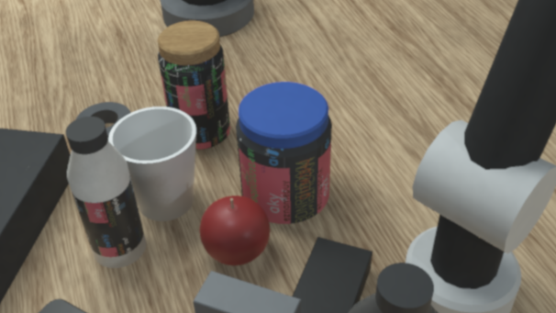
How far would I have to move to get from the surface at <81, 290> to the cup at pixel <164, 176> in a straight line, in cm? Leave out the unit. -> 12.0
Find the distance between the bottle at pixel <104, 195> and the camera. Use cm. Leave out the unit. -> 51.5
Which is more close to camera, the surface at <487, 142> or the cup at pixel <164, 176>? -> surface at <487, 142>
Estimate how far from the lens the surface at <428, 223> is. Use cm. Leave out the unit. -> 60.5
How far away does the surface at <272, 204> sit from the point where this was shot, in cm? Leave out the unit. -> 58.5
How far is the bottle at pixel <104, 195> away from the surface at <272, 204>, in cm? Leave out the unit. -> 15.0
Could you estimate how far the surface at <97, 224> is from the camera, in cm? Leave out the unit. -> 53.6
